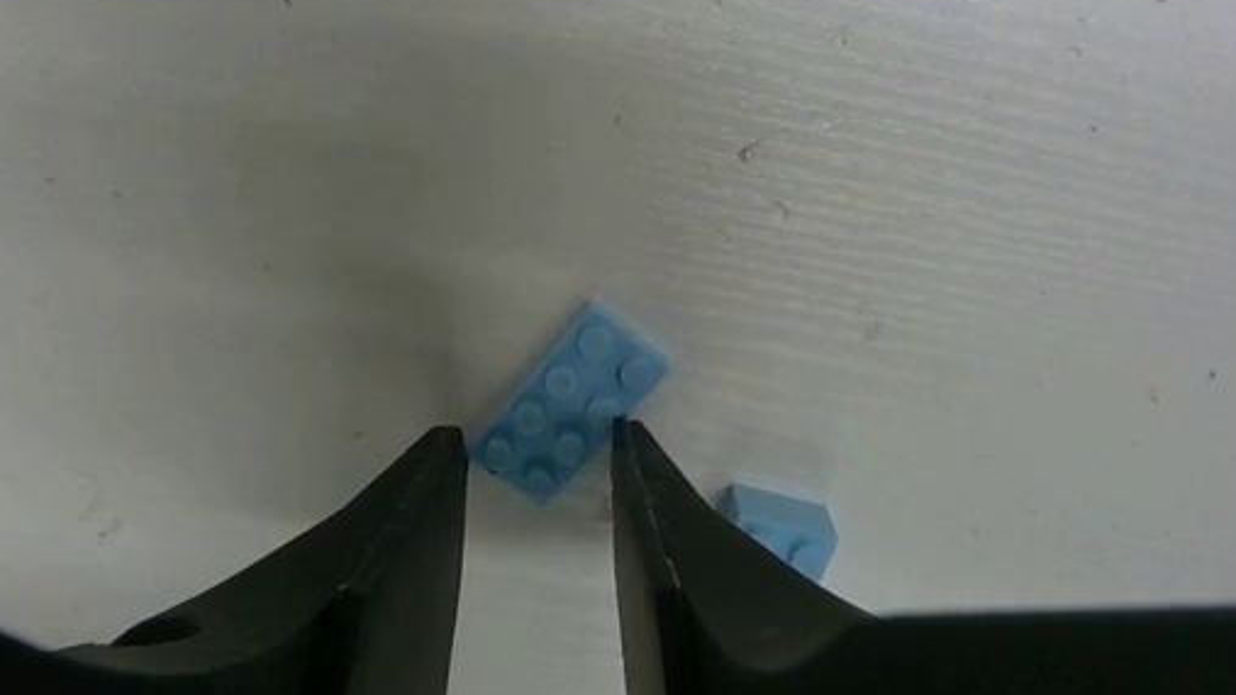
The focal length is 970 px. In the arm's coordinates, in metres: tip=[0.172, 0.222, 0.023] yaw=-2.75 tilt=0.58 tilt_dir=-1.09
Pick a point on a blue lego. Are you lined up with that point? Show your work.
Blue lego: pixel (600, 369)
Going straight down, the gripper lands at: (537, 443)
Gap right in the picture ≈ 0.010 m
Gap up in the picture ≈ 0.012 m
Picture right, in the arm's axes = (cos(yaw), sin(yaw)) = (cos(-2.75), sin(-2.75)) = (-0.924, -0.382)
Picture up, in the arm's axes = (-sin(yaw), cos(yaw)) = (0.382, -0.924)
Move = gap right × picture right + gap up × picture up = 0.010 × (-0.924, -0.382) + 0.012 × (0.382, -0.924) = (-0.005, -0.015) m
Goal = tip + move = (0.172, 0.222) + (-0.005, -0.015) = (0.167, 0.207) m
Distance to move = √((-0.005)² + (-0.015)²) = 0.016 m
Lined up (within 0.02 m)? 0.016 < 0.02, so yes
